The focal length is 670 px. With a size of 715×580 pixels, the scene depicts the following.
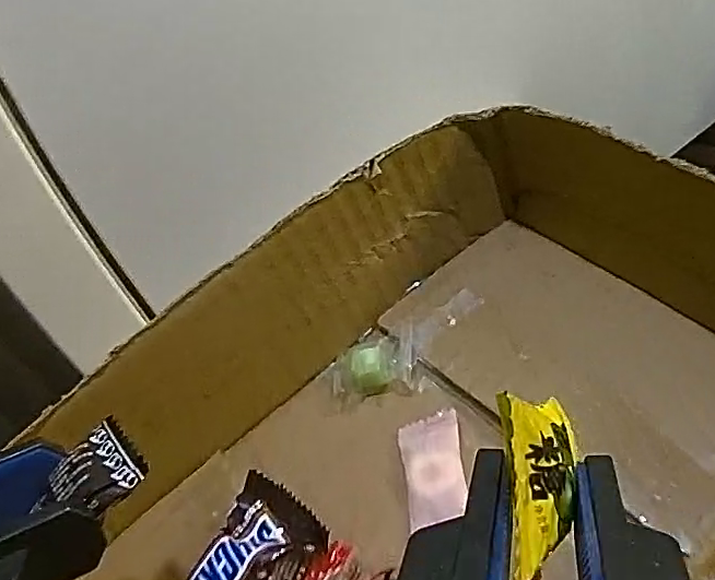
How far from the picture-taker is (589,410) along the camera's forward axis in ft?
0.697

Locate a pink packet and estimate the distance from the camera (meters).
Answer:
[433,477], 0.213 meters

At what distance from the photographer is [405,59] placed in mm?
311

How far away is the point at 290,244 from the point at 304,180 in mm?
82

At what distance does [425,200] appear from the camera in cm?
26.5

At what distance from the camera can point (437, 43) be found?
315 millimetres

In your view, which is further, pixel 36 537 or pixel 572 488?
pixel 36 537

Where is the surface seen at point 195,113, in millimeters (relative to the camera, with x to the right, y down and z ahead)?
(-70, -72, 269)

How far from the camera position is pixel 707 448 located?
0.188 metres

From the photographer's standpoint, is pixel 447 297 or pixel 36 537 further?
pixel 447 297

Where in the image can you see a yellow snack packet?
[540, 477]

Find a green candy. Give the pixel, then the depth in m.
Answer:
(367,370), 0.245 m

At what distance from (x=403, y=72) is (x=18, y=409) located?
1.090ft

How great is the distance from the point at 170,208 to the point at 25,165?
7.0 centimetres

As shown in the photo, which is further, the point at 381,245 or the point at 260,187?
the point at 260,187

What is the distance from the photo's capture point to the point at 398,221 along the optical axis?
262mm

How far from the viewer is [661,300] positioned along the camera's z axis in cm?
23.3

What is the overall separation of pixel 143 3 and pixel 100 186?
0.073 meters

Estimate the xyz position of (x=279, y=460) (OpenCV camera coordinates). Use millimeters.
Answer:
(-31, 62, 244)

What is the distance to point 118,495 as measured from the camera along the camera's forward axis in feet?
0.485
